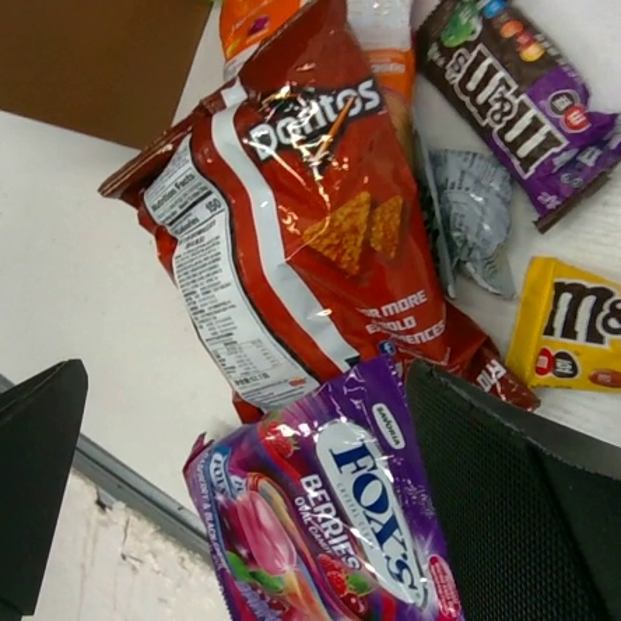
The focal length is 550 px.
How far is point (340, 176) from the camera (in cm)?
23.2
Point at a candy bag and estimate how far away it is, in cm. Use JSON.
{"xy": [312, 501], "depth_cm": 29.0}
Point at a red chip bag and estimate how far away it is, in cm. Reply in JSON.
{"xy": [274, 200], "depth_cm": 25.2}
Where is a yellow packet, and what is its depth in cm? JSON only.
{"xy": [589, 333], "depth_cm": 22.0}
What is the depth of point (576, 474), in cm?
7.2
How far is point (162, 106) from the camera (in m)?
0.382
